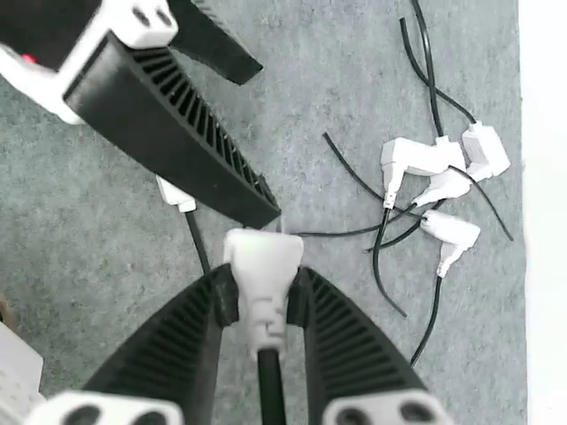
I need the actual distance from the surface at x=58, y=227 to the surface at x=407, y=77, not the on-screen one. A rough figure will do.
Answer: About 30 centimetres.
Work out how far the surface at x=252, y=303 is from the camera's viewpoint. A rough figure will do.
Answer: About 12 centimetres.
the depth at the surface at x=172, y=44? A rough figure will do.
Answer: About 16 centimetres.
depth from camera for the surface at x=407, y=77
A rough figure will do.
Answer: About 36 centimetres.
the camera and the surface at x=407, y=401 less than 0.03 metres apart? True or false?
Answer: False.
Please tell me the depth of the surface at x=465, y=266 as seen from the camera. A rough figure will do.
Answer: About 43 centimetres.
